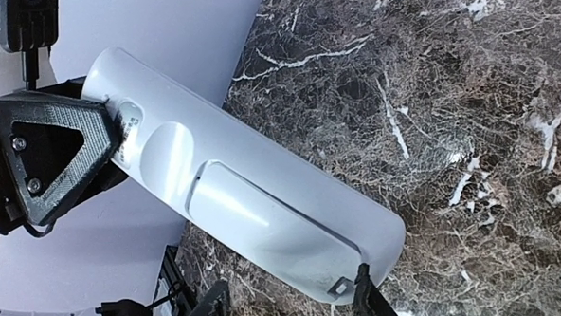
The sticker lies roughly 8.3 cm from the fingertips.
